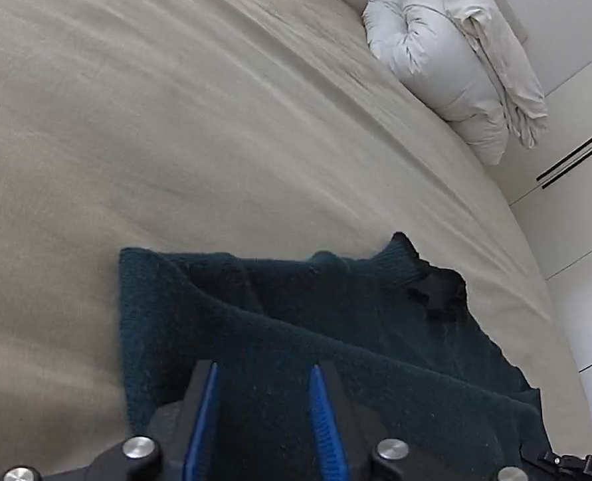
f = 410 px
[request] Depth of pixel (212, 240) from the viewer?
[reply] Approximately 0.170 m.
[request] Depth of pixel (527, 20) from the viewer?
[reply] Approximately 1.613 m.
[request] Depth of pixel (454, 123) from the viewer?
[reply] Approximately 1.214 m.
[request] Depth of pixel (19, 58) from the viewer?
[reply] Approximately 0.137 m.
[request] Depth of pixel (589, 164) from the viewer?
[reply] Approximately 1.692 m.
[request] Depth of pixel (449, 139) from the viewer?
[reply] Approximately 1.011 m.
